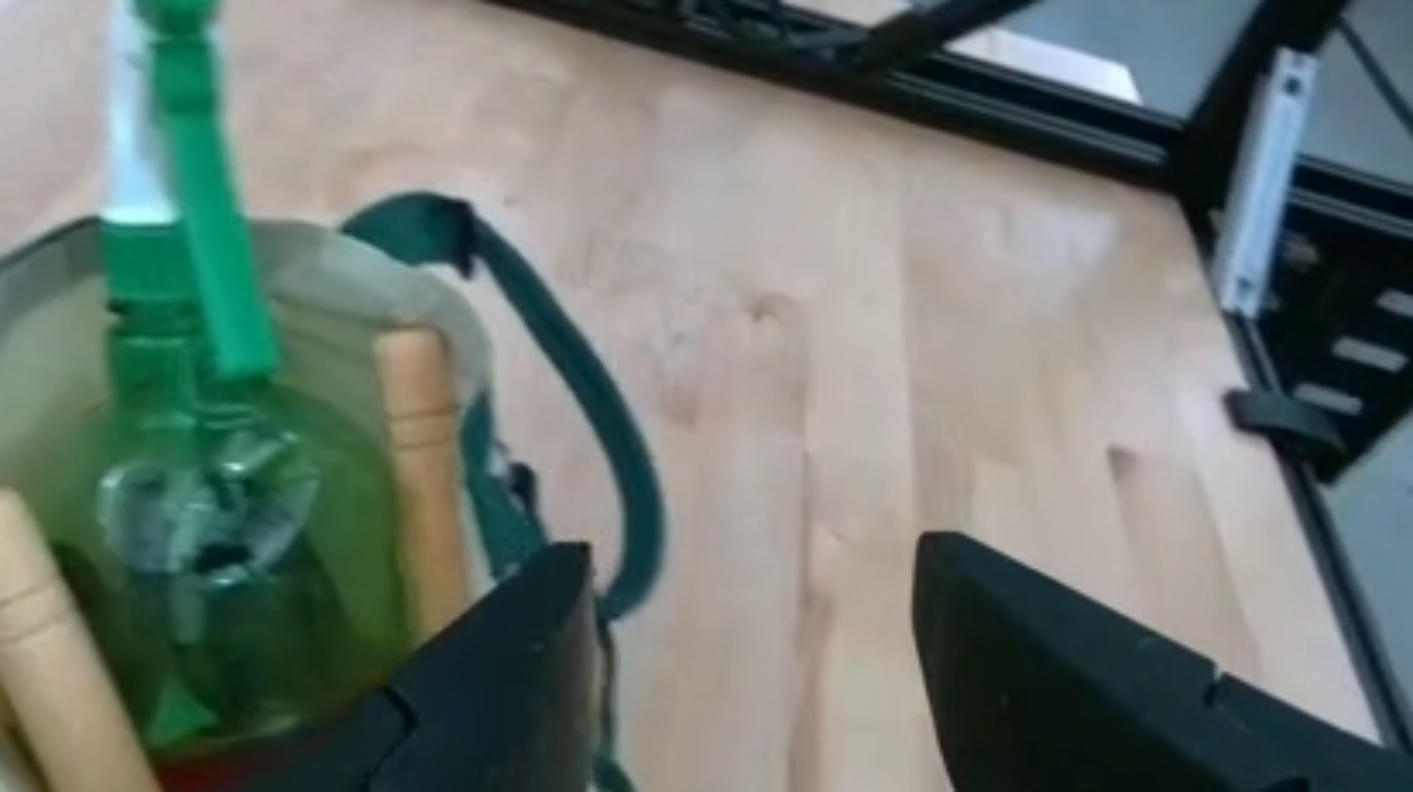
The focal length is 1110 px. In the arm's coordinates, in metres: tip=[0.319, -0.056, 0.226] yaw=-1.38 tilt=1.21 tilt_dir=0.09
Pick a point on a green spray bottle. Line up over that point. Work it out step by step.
Green spray bottle: pixel (207, 406)
Where the gripper would land: below the image
Offset right in the image ≈ -0.082 m
Offset up in the image ≈ 0.108 m
Image right, in the arm's axes = (cos(yaw), sin(yaw)) = (cos(-1.38), sin(-1.38)) = (0.190, -0.982)
Image up, in the arm's axes = (-sin(yaw), cos(yaw)) = (0.982, 0.190)
Move = offset right × image right + offset up × image up = -0.082 × (0.190, -0.982) + 0.108 × (0.982, 0.190) = (0.090, 0.101) m
Target = tip + move = (0.319, -0.056) + (0.090, 0.101) = (0.409, 0.045) m
Distance to move = √(0.090² + 0.101²) = 0.135 m
Lined up already (within 0.02 m)? 0.135 ≥ 0.02, so no
